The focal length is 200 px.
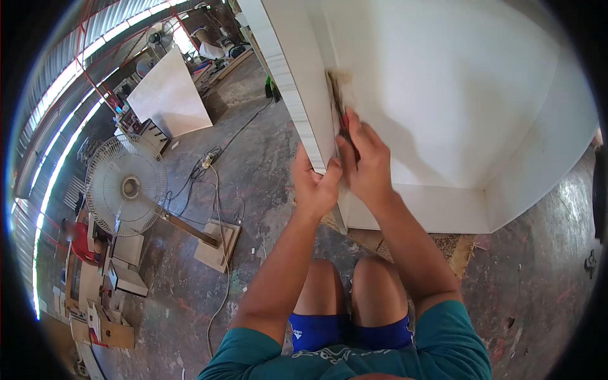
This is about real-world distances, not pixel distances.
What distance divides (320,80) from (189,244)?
5.093 ft

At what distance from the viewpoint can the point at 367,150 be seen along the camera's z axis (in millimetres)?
263

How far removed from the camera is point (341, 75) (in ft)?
0.760

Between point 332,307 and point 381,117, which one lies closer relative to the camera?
point 381,117

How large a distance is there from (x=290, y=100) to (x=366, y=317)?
55.4 cm

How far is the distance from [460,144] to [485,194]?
0.809ft

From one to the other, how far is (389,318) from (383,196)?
37.4 cm

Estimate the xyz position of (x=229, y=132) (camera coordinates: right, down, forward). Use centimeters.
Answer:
(-83.3, -64.2, 182.5)

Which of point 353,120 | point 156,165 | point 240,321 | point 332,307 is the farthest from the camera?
point 156,165

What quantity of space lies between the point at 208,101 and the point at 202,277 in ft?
6.396

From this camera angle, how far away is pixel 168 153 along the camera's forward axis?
2191 mm

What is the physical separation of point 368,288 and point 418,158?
0.374 metres

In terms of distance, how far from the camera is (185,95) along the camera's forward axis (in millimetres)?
1669

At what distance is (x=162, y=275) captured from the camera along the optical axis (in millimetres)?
1241

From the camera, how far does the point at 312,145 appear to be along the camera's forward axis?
22.8 cm

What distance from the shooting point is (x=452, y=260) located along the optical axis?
401 millimetres

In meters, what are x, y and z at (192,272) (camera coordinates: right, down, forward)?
(-0.856, 0.569, 1.151)

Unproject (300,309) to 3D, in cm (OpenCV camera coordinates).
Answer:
(-2.8, 34.3, 50.8)

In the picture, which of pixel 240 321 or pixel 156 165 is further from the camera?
pixel 156 165

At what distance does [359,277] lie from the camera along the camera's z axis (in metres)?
0.516

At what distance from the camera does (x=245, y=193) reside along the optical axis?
1318 millimetres

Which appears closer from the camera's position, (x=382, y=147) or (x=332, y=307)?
(x=382, y=147)

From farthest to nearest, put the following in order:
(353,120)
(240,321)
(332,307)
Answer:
(332,307) → (240,321) → (353,120)
